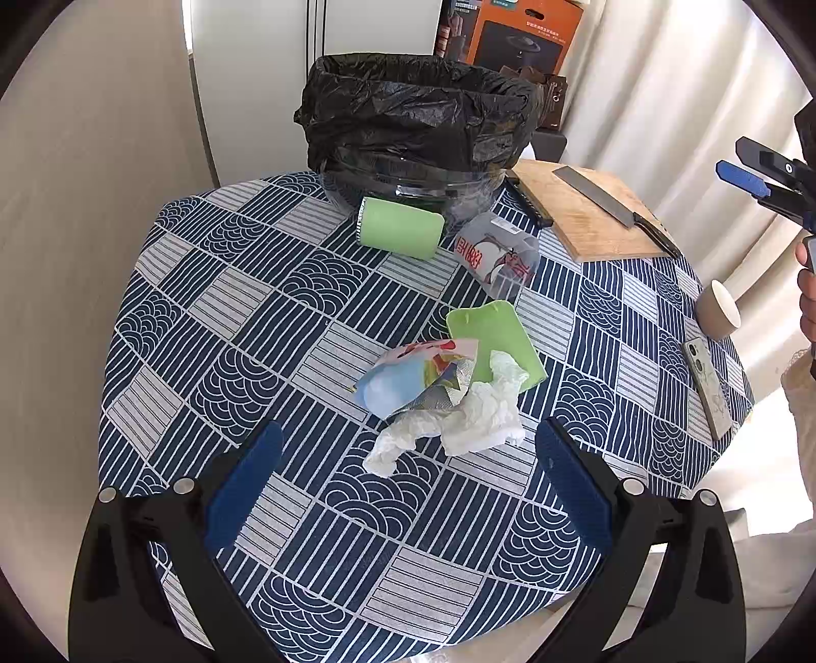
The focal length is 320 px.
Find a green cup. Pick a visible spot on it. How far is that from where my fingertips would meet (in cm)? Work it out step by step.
Where the fingertips would meet: at (406, 413), depth ≈ 13.1 cm
Green cup: at (401, 232), depth ≈ 29.9 cm
Forward = object depth − fingertip depth = 29.9 − 13.1 = 16.8 cm
Right of the fingertips ≈ -0.6 cm
Down from the fingertips ≈ -13.2 cm
Straight-line distance = √(forward² + right² + down²) = √(16.8² + (-0.6)² + (-13.2)²) = 21.4 cm
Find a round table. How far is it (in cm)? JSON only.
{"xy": [245, 326], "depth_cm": 27.9}
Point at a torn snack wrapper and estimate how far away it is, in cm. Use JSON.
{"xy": [413, 377], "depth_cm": 20.2}
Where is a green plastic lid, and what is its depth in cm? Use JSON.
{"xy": [494, 336], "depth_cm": 27.4}
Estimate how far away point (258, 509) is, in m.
0.200
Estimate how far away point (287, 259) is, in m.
0.327
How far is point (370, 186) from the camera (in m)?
0.285
